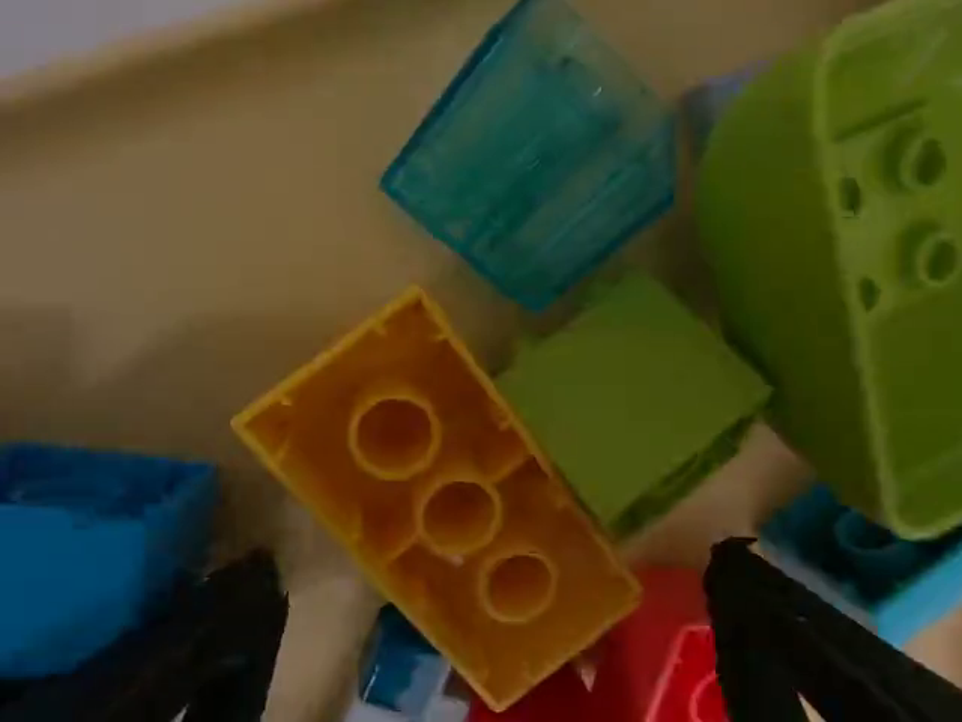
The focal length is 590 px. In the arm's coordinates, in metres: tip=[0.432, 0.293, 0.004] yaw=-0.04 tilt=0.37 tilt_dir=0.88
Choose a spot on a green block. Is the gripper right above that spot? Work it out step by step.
Green block: at (639, 399)
Where the gripper would land: (495, 577)
Gap right in the picture ≈ 0.022 m
Gap up in the picture ≈ 0.029 m
Picture right, in the arm's axes = (cos(yaw), sin(yaw)) = (cos(-0.04), sin(-0.04)) = (0.999, -0.040)
Picture up, in the arm's axes = (-sin(yaw), cos(yaw)) = (0.040, 0.999)
Move = gap right · picture right + gap up · picture up = 0.022 · (0.999, -0.040) + 0.029 · (0.040, 0.999) = (0.023, 0.028) m
Target = tip + move = (0.432, 0.293) + (0.023, 0.028) = (0.455, 0.321) m
Distance to move = √(0.023² + 0.028²) = 0.036 m
Lined up (within 0.02 m)? 0.036 ≥ 0.02, so no
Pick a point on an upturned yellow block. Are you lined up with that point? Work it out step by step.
Upturned yellow block: at (429, 518)
Where the gripper would land: (495, 577)
Gap right in the picture ≈ -0.010 m
Gap up in the picture ≈ 0.012 m
Picture right, in the arm's axes = (cos(yaw), sin(yaw)) = (cos(-0.04), sin(-0.04)) = (0.999, -0.040)
Picture up, in the arm's axes = (-sin(yaw), cos(yaw)) = (0.040, 0.999)
Move = gap right · picture right + gap up · picture up = -0.010 · (0.999, -0.040) + 0.012 · (0.040, 0.999) = (-0.010, 0.012) m
Target = tip + move = (0.432, 0.293) + (-0.010, 0.012) = (0.422, 0.305) m
Distance to move = √((-0.010)² + 0.012²) = 0.016 m
Lined up (within 0.02 m)? 0.016 < 0.02, so yes
